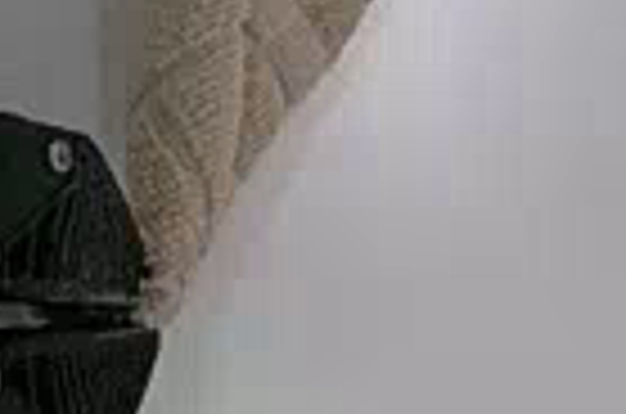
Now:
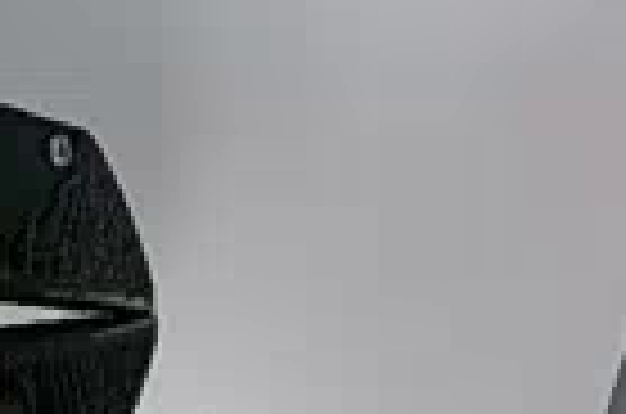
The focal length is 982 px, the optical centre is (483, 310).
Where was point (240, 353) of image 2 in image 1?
out of view
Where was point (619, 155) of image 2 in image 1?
out of view
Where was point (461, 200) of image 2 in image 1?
out of view
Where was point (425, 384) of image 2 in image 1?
out of view
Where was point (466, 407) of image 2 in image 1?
out of view
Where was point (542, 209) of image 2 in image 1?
out of view
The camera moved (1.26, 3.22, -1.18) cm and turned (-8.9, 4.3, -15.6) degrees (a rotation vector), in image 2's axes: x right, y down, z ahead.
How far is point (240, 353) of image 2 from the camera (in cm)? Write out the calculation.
In image 1: out of view, so can't triangulate
Depth ~ 33.1 cm
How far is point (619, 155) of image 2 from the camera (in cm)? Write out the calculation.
In image 1: out of view, so can't triangulate
Depth ~ 46.8 cm
